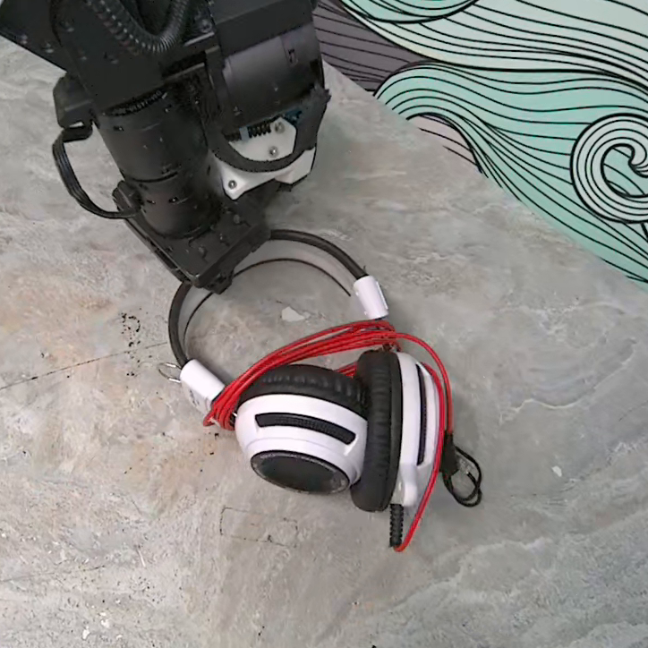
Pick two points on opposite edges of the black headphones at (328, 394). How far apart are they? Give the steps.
Physical span ~ 12.3 cm
Edge pixels: (243, 450), (396, 350)
Span in the image = sqrt((396 - 243)**2 + (450 - 350)**2) = 183 px
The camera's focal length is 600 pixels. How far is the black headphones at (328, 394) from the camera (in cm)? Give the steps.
Depth = focal length * physical span / span in the image = 600 * 12.3 / 183 = 40.3 cm
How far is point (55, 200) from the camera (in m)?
0.559
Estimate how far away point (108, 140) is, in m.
0.345
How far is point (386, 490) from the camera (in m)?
0.386
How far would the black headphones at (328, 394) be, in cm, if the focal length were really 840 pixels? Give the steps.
Depth = focal length * physical span / span in the image = 840 * 12.3 / 183 = 56.5 cm
